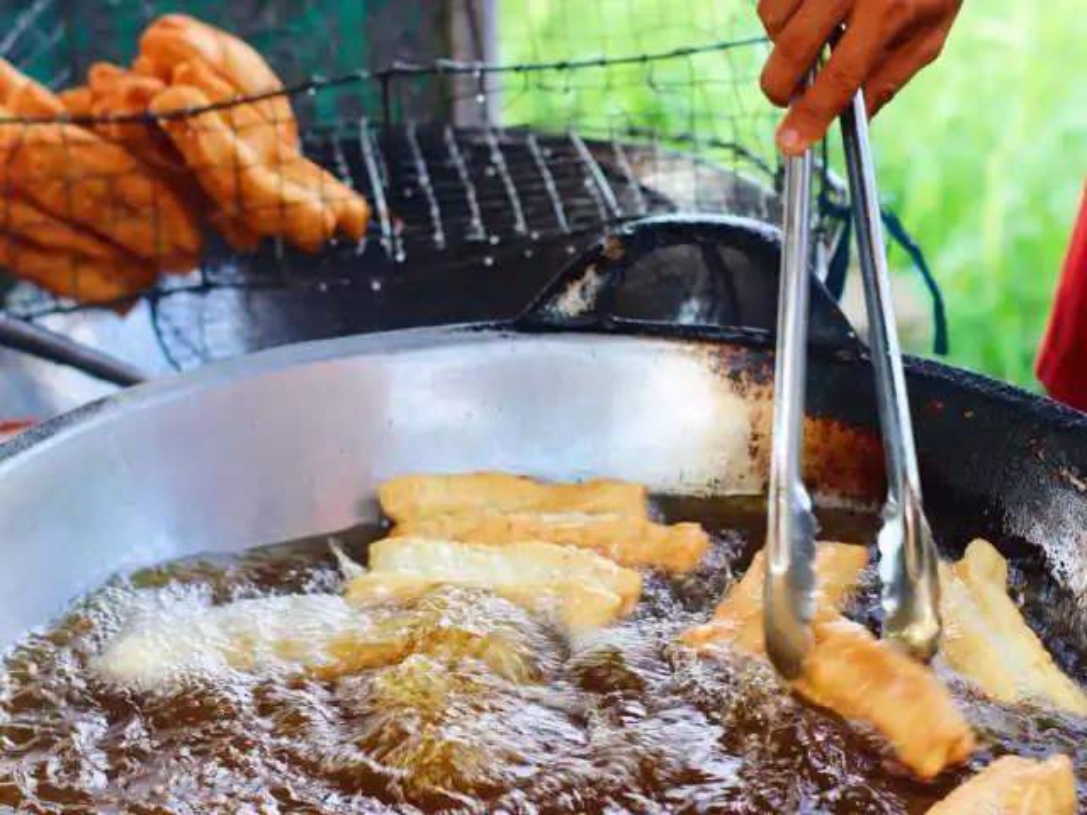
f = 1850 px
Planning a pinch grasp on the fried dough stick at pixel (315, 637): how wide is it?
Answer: Roughly 0.035m.
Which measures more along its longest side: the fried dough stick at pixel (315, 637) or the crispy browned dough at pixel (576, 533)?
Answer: Looks like the fried dough stick.
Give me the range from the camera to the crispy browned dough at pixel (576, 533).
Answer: It's roughly 0.899m from the lens.
